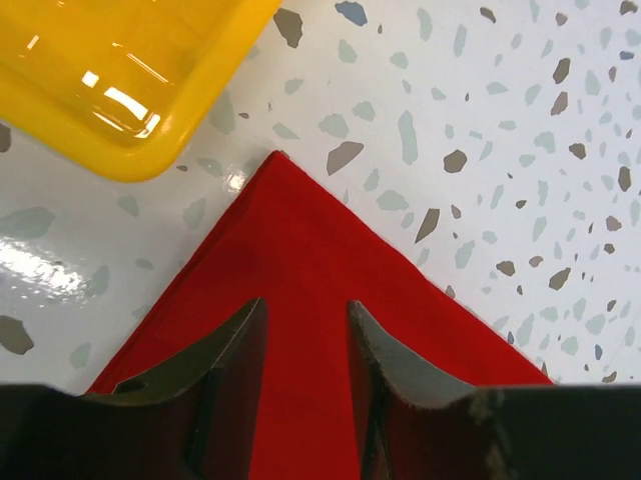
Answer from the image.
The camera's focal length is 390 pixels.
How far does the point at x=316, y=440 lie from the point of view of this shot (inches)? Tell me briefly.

9.6 inches, roughly.

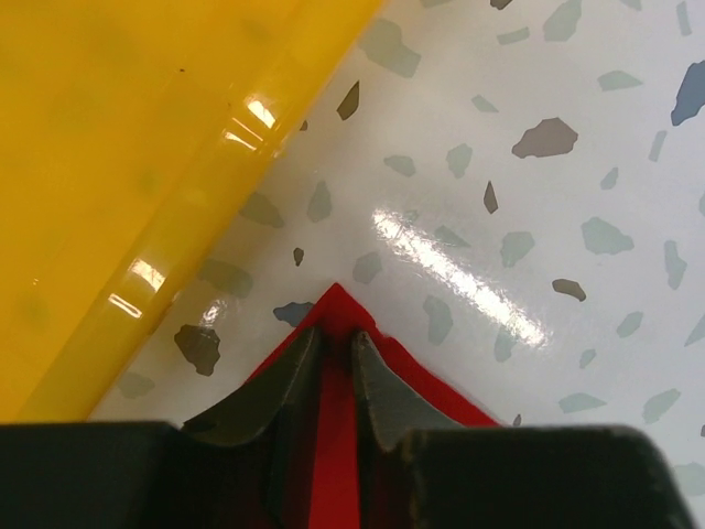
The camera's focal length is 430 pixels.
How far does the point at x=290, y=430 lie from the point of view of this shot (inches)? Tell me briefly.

3.1 inches, roughly.

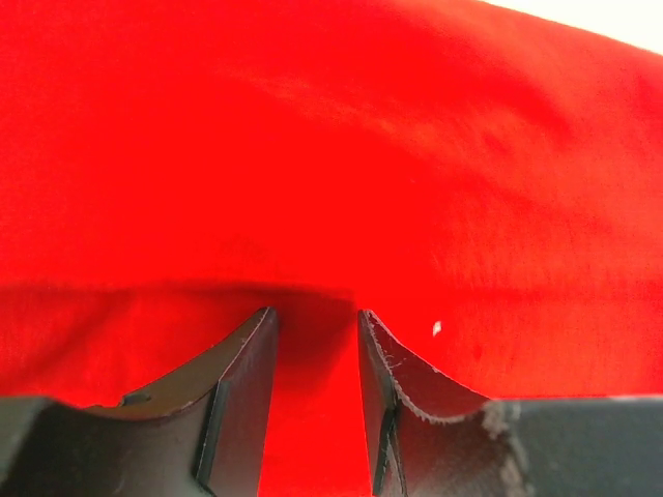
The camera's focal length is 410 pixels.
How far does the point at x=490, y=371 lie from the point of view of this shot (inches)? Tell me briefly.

6.8 inches, roughly.

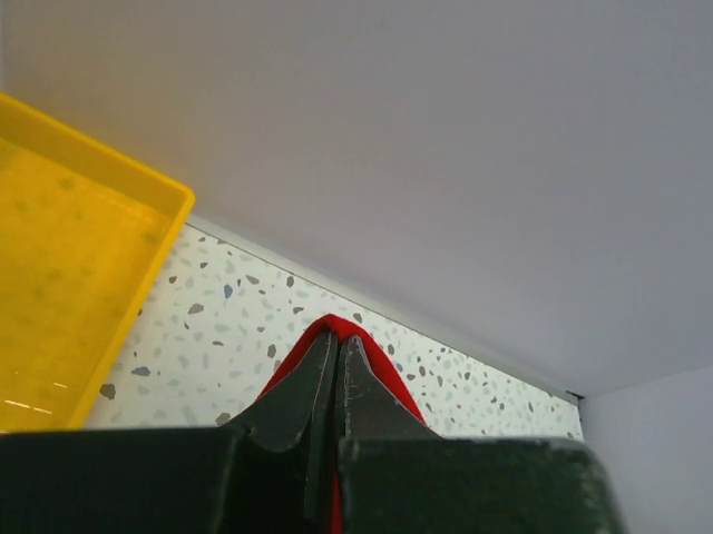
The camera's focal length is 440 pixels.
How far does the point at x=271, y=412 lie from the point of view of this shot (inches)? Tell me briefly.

3.2 inches, roughly.

